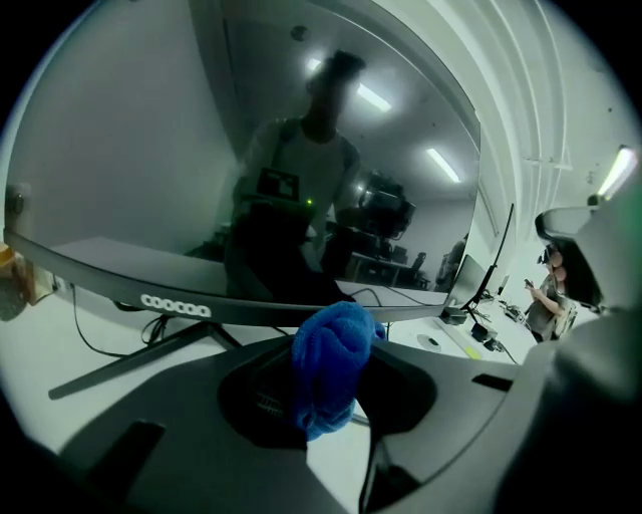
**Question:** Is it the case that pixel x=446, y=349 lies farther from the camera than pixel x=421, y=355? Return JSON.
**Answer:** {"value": true}

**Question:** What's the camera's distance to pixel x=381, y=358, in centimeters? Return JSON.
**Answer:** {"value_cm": 6.8}

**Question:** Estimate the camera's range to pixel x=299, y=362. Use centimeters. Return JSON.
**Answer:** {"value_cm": 7.4}

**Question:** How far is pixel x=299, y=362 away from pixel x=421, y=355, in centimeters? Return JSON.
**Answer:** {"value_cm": 6.6}

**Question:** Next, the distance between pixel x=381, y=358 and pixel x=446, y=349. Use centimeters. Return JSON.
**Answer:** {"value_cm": 39.3}

